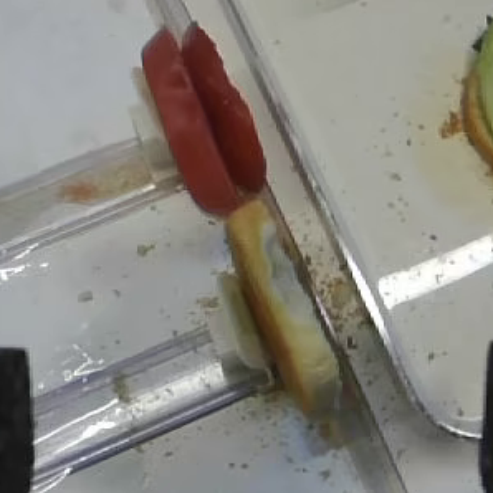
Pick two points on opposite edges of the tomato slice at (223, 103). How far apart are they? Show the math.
True size ≈ 7.7 cm
Edges: (193, 24), (258, 190)
Apparent size = √((258 - 193)² + (190 - 24)²) = 178 px
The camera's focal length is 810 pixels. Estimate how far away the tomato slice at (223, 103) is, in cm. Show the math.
Distance = focal length · true size / apparent size = 810 · 7.7 / 178 = 35.0 cm
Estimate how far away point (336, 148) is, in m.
0.387
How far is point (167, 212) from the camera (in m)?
0.383
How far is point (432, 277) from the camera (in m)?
0.362
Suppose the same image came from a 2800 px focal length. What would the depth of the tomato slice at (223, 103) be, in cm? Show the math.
Distance = focal length · true size / apparent size = 2800 · 7.7 / 178 = 121.1 cm
